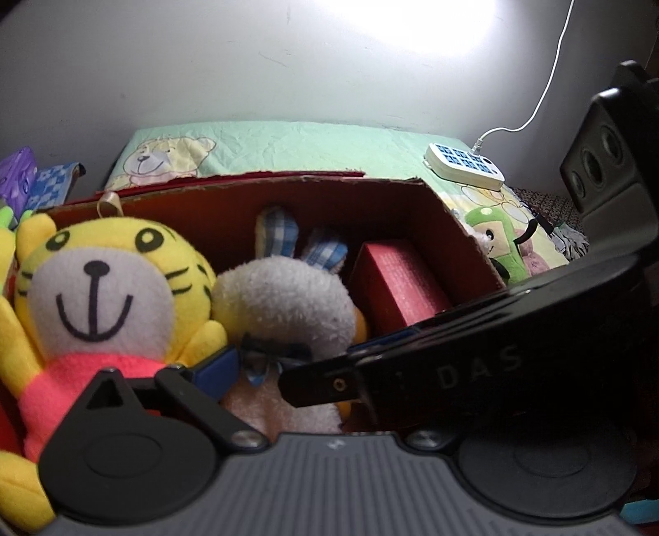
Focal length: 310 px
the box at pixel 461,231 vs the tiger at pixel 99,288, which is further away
box
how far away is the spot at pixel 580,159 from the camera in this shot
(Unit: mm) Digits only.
96
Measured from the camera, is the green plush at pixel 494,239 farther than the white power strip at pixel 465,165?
no
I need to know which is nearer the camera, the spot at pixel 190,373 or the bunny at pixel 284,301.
spot at pixel 190,373
